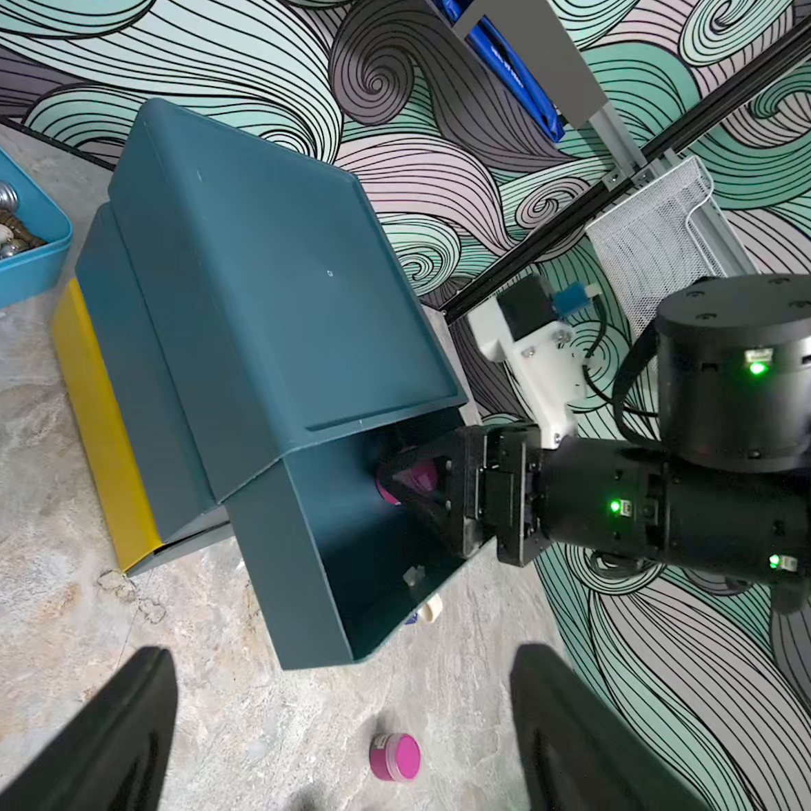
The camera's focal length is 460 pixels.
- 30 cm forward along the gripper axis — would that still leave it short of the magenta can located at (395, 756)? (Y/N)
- N.
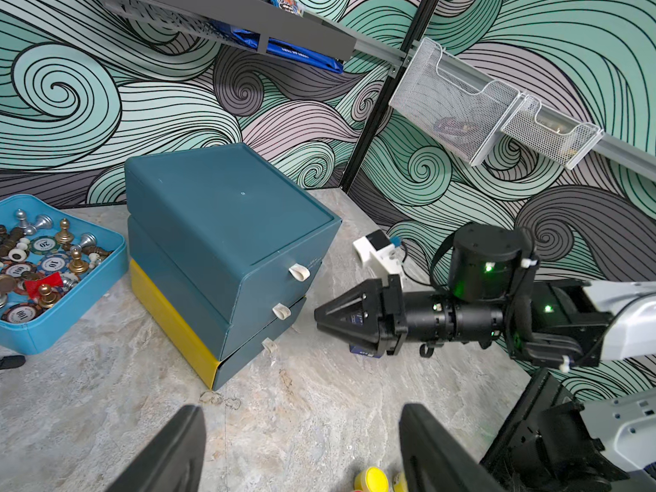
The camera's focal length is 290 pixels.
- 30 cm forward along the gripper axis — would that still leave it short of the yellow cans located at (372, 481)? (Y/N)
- N.
